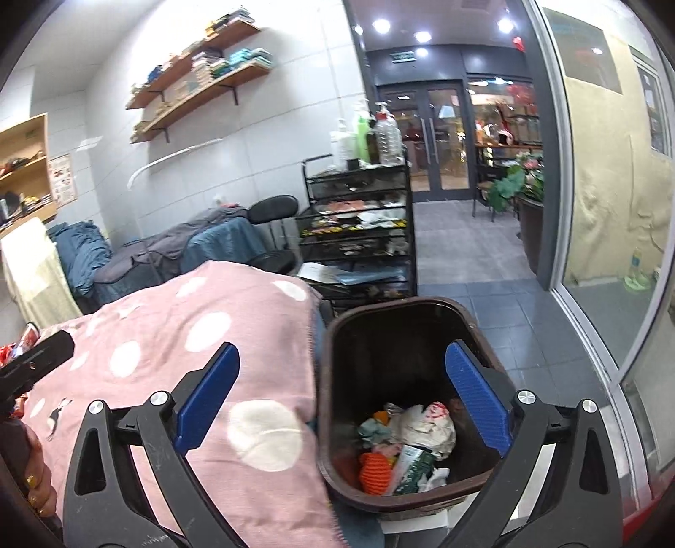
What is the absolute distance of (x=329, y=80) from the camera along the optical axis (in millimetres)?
1051

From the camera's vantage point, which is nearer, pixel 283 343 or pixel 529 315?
pixel 283 343

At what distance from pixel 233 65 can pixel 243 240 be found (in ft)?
3.202

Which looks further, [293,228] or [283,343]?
[293,228]

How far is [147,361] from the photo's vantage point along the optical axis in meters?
0.304

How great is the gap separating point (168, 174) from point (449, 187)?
4.005 m

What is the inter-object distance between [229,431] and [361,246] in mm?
623

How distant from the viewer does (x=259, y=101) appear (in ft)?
3.855

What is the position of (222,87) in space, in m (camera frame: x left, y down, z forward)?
(0.683, -1.058, 1.087)

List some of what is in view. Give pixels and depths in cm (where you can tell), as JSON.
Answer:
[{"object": "black stool", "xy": [274, 211], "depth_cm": 133.3}, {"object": "dark brown trash bin", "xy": [338, 380]}, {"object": "pink polka-dot blanket", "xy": [177, 350], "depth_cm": 29.6}, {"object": "glass wall", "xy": [612, 211]}, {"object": "black wire cart", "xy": [359, 228]}]

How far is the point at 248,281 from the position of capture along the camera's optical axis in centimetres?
42.7

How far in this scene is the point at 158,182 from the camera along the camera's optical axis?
159.3 cm

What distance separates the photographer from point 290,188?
4.546ft

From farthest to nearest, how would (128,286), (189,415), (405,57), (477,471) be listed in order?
(405,57) > (128,286) > (477,471) > (189,415)

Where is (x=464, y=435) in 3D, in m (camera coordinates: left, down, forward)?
(-0.196, 0.263, 0.323)

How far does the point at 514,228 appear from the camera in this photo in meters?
2.503

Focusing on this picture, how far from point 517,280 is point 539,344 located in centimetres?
64.3

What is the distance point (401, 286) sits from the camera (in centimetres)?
79.7
